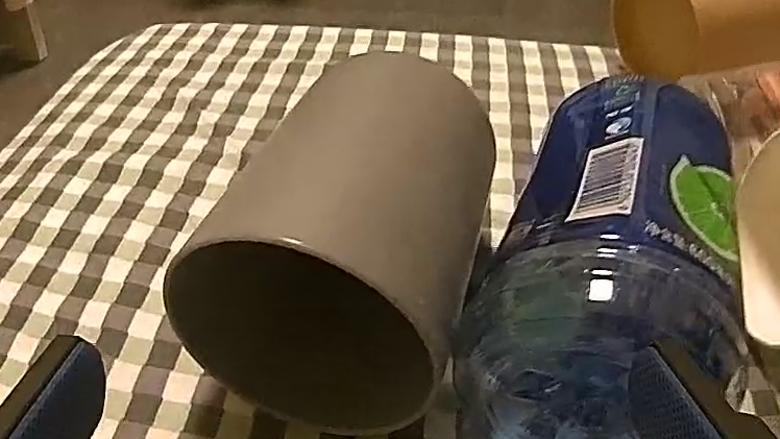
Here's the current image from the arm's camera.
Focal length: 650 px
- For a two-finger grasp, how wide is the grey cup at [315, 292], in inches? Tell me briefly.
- Width-wise, the grey cup at [315, 292] comes in at 2.5 in.
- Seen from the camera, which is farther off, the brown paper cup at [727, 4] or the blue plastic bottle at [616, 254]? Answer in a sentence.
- Comparing the brown paper cup at [727, 4] with the blue plastic bottle at [616, 254], the object at greater depth is the brown paper cup.
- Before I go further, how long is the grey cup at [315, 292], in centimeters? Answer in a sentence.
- The real-world length of the grey cup at [315, 292] comes to approximately 11.2 cm.
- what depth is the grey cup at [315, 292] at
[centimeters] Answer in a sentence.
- The distance from the camera to the grey cup at [315, 292] is 18.9 cm.
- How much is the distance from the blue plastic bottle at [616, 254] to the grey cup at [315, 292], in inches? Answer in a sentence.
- The blue plastic bottle at [616, 254] and the grey cup at [315, 292] are 3.7 in apart.
